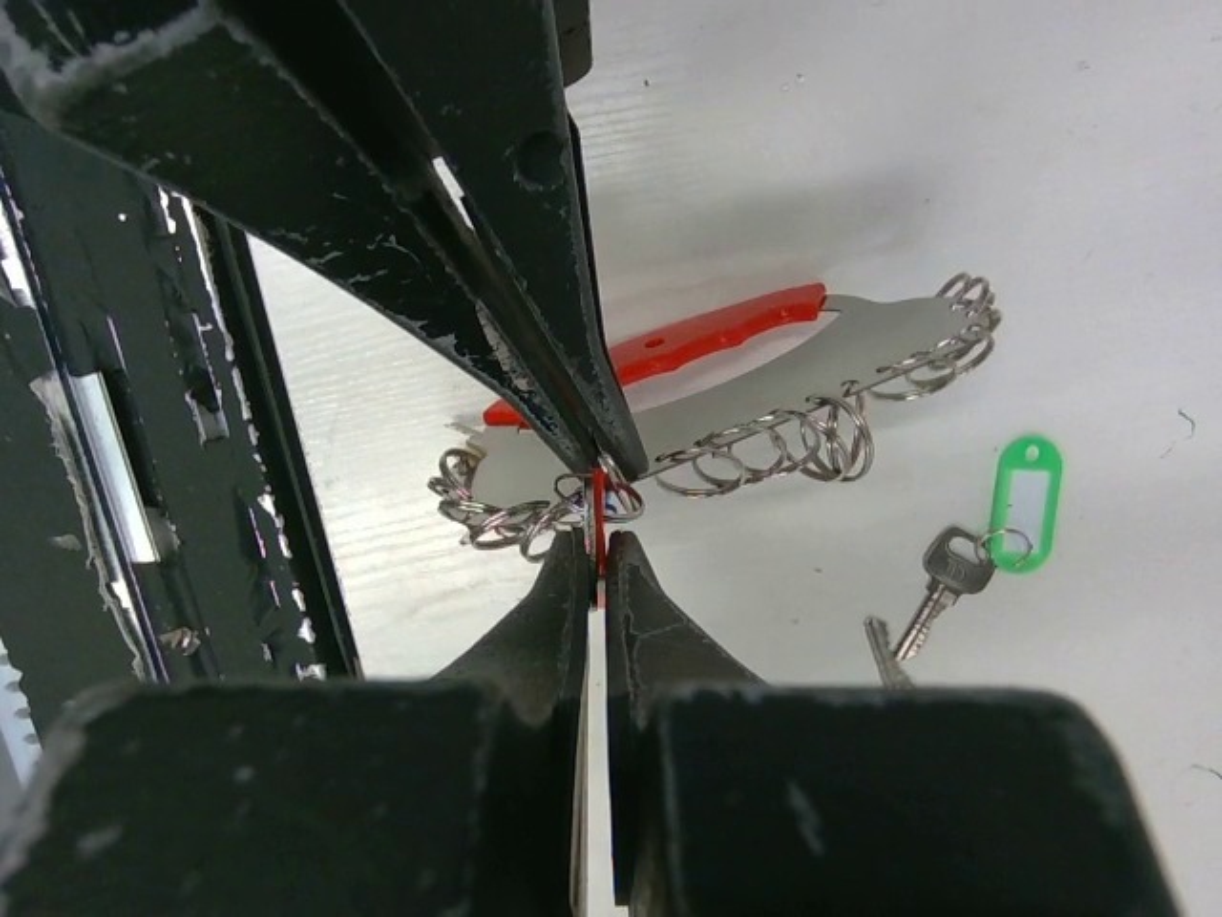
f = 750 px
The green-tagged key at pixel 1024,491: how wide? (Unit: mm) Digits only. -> 23
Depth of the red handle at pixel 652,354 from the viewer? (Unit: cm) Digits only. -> 24.0
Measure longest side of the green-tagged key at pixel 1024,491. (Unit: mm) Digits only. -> 49
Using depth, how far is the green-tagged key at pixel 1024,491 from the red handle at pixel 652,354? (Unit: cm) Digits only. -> 14.1
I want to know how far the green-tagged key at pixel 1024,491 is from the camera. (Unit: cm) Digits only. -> 26.0
